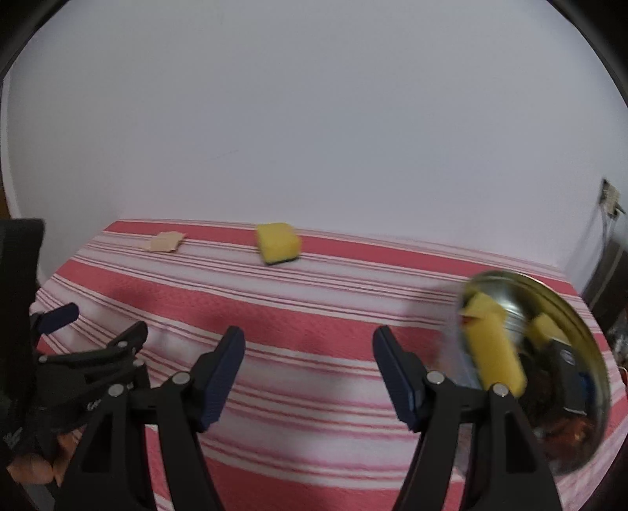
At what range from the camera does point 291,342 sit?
0.758 ft

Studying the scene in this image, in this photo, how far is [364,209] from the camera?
0.395 m

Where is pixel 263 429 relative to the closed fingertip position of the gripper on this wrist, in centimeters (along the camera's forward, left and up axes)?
(2.8, 3.5, -8.9)

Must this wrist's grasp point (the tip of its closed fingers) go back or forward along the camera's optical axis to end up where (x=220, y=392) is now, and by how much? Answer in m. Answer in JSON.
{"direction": "back", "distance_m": 0.053}

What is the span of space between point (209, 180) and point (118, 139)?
27.7 centimetres

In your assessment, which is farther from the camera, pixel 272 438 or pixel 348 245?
pixel 348 245

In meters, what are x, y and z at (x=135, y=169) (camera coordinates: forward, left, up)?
(0.399, 0.375, 0.217)

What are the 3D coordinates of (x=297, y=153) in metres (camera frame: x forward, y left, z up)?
(0.355, 0.015, 0.184)

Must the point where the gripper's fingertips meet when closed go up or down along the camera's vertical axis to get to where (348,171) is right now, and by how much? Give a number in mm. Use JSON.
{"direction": "up", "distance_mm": 192}

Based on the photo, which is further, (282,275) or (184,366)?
(282,275)

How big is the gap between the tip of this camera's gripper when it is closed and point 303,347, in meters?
0.105

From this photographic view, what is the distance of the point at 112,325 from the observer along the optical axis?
0.223 metres

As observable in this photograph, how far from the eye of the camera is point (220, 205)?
42.7 cm

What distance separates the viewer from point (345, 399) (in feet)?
0.596

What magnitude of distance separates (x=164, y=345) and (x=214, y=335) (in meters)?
0.058

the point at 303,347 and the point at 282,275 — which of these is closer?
the point at 303,347

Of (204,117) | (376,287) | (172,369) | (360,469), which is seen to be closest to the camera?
(360,469)

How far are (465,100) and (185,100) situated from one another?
471 millimetres

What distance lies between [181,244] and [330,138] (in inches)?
11.77

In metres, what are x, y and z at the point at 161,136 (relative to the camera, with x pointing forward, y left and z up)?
(0.355, 0.282, 0.256)

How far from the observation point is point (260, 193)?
0.404m

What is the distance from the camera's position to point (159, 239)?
35.2 cm

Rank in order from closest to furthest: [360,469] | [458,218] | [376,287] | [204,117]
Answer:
[360,469] < [376,287] < [204,117] < [458,218]

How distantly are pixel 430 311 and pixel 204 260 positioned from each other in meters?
0.321

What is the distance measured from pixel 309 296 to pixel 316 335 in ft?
0.195

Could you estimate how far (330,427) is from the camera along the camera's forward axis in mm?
161

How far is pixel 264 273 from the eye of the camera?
1.045 feet
